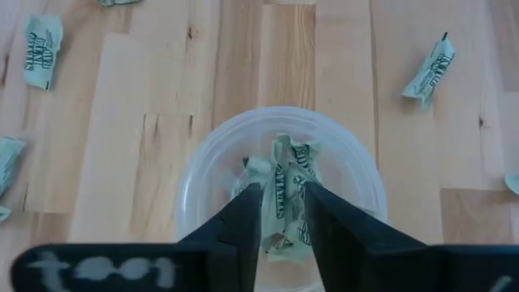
Q1. In the direction the gripper is pointing, how far off is the translucent plastic cup at pixel (242, 138), in mm?
A1. ~51 mm

Q2. The gripper needs to line up with the translucent plastic cup at pixel (242, 138); what side-to-side move does that take, in mm?
A2. 22 mm to the left

Q3. How far is the translucent plastic cup at pixel (242, 138) displaced vertically from the end effector's aim, in the end effector frame, in mm?
A3. 8 mm up

